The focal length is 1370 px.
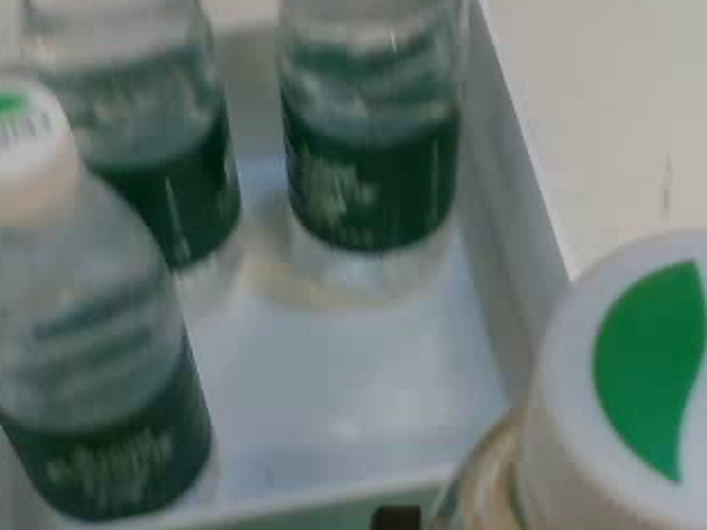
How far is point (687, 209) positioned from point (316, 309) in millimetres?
150

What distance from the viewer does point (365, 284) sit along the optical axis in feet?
1.633

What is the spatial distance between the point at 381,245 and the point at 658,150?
0.456 ft

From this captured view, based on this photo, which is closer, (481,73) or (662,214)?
(481,73)

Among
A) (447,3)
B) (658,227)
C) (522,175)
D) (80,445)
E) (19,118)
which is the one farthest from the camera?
(658,227)

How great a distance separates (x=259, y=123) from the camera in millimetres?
533

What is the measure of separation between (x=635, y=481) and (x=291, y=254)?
40.3cm

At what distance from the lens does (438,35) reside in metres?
0.410

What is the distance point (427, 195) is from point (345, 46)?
2.97 inches

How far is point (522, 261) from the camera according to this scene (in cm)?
48.0

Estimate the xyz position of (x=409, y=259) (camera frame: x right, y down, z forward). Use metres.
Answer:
(0.020, -0.002, 0.489)

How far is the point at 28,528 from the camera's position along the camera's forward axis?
1.414 feet

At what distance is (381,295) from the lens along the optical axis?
503mm

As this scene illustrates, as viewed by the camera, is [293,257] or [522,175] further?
[293,257]

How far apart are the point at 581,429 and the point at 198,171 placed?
0.330 metres

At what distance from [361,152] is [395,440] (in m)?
0.107

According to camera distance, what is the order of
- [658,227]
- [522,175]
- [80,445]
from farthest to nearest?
[658,227]
[522,175]
[80,445]

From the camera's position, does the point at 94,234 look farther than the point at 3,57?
No

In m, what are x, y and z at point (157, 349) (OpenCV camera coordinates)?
(-0.053, 0.023, 0.372)

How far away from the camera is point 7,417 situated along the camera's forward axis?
14.74 inches

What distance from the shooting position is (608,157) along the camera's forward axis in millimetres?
550

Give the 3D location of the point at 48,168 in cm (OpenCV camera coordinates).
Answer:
(-6.9, -2.2, 31.4)

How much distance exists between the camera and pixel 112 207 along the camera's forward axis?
35.0 centimetres
